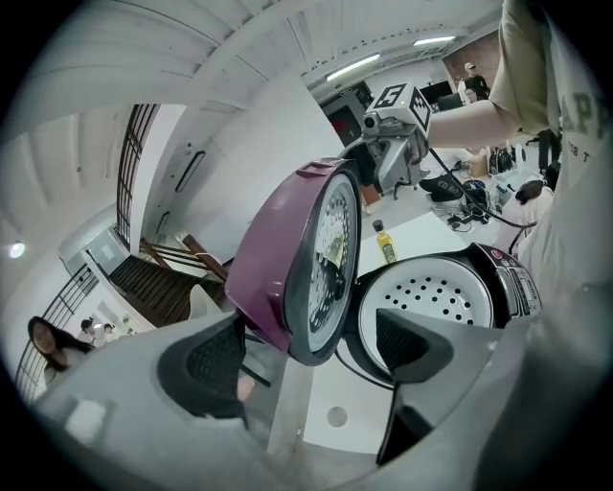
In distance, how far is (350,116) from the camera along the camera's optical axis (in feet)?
14.842

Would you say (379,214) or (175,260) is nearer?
(379,214)

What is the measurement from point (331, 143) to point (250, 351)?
3.068 metres

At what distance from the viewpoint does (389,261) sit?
19.28 inches

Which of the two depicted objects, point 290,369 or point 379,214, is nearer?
point 290,369

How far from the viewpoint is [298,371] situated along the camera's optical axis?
796 mm

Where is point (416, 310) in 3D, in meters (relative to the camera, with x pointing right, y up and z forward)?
(0.213, -0.137, 0.232)

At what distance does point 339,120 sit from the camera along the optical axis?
4.683 meters

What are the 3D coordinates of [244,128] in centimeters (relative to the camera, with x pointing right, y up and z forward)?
(-116.4, 203.8, 210.6)

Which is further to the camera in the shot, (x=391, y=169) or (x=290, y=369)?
(x=290, y=369)

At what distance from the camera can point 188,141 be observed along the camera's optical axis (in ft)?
5.777

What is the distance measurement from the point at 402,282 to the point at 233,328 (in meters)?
0.348

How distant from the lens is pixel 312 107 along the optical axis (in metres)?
1.839

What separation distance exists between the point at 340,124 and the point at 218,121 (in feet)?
15.745

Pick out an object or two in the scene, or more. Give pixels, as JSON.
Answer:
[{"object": "lid", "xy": [286, 258]}]

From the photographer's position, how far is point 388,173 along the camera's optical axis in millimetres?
135

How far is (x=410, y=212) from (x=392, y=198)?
0.662 meters

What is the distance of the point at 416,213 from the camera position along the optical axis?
1.677 meters
